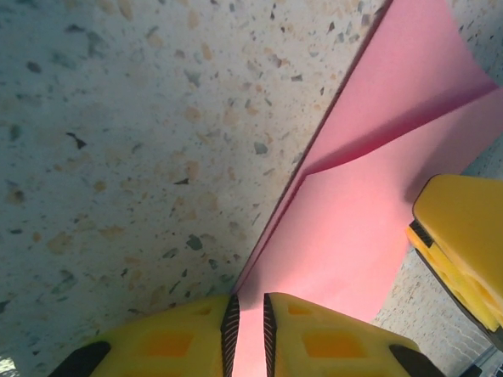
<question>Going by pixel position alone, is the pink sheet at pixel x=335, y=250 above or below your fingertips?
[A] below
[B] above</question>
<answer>B</answer>
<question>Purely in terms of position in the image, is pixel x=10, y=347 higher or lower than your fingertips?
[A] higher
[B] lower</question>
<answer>B</answer>
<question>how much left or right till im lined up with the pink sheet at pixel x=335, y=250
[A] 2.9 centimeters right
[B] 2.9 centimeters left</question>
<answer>A</answer>
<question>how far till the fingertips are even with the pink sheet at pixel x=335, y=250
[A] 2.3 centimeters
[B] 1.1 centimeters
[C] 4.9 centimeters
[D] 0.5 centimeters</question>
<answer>A</answer>
